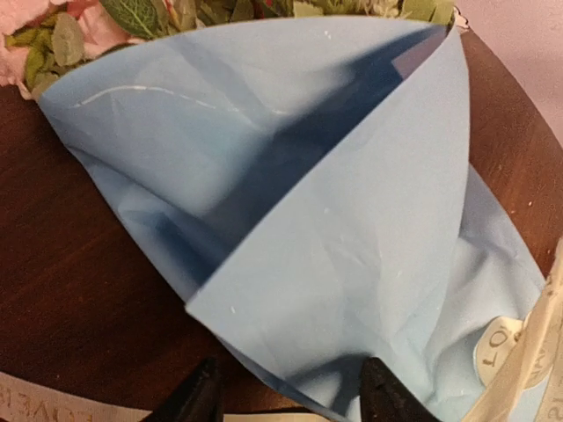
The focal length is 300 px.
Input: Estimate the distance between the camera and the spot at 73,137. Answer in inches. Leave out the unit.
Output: 4.3
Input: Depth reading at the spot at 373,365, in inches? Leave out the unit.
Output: 3.3
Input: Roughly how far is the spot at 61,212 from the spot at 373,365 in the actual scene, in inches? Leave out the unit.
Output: 6.2
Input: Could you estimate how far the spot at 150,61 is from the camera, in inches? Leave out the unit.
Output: 4.0
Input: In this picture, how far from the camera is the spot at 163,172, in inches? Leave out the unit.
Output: 4.5
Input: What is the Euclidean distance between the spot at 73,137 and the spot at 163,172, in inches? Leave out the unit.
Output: 2.0
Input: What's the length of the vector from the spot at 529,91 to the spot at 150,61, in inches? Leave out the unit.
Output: 29.7
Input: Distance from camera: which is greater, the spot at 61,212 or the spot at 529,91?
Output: spot at 529,91
